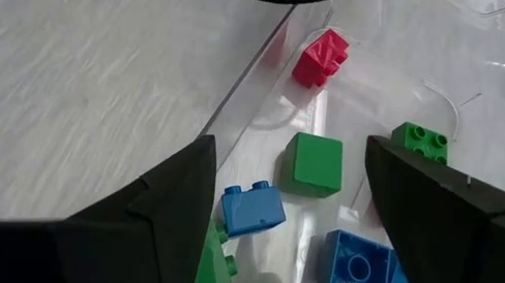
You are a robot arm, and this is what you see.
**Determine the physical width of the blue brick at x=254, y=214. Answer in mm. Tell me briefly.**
The span of the blue brick at x=254, y=214 from edge to edge is 21 mm.

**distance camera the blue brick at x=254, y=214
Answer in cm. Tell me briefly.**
The distance between the lens and the blue brick at x=254, y=214 is 17.9 cm.

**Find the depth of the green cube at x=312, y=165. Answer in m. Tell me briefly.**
In camera coordinates, the green cube at x=312, y=165 has a depth of 0.206 m.

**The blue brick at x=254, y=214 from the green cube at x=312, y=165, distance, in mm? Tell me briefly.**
Straight-line distance, the blue brick at x=254, y=214 to the green cube at x=312, y=165: 49 mm.

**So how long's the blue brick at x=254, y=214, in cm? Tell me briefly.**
The physical length of the blue brick at x=254, y=214 comes to roughly 3.2 cm.

